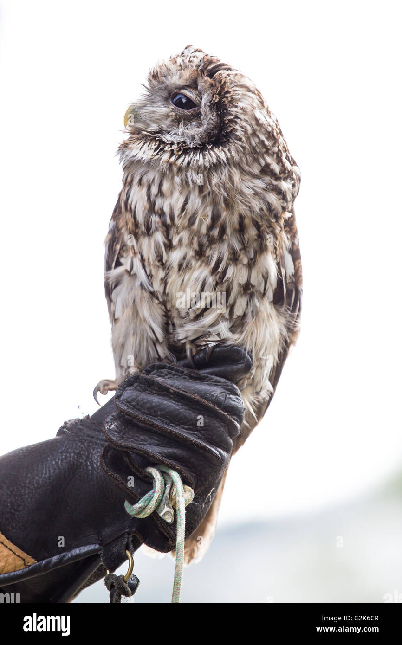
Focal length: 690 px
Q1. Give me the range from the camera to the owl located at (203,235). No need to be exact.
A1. Around 48 centimetres

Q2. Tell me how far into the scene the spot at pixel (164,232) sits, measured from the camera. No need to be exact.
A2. Around 49 centimetres

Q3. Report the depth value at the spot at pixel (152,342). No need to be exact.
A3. Around 51 centimetres

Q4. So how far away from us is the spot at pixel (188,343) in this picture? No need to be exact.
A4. Around 49 centimetres

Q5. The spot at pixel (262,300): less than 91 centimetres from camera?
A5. Yep

